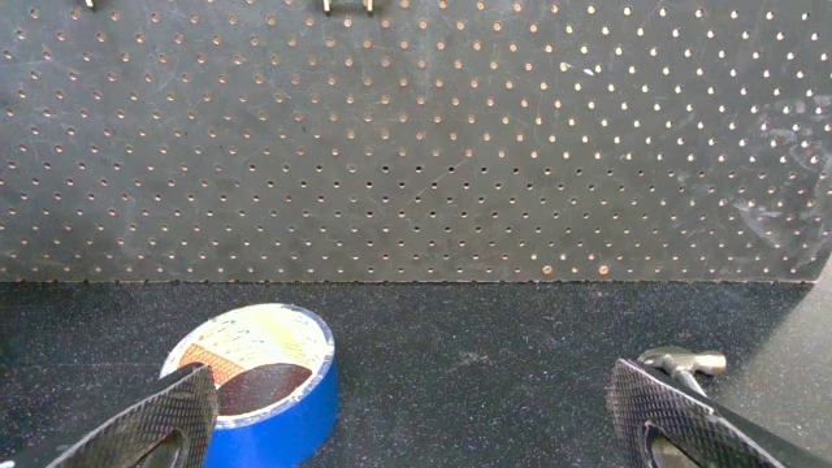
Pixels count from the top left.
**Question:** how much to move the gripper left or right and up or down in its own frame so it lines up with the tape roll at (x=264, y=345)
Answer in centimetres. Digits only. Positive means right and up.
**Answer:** (-10.2, -12.3)

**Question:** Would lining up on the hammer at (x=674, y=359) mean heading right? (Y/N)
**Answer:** Y

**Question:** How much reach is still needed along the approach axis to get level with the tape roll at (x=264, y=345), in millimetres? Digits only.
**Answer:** 140

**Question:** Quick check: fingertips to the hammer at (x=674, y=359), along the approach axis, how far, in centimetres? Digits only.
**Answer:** 14.4

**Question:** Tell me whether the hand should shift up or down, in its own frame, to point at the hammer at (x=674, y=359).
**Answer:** down

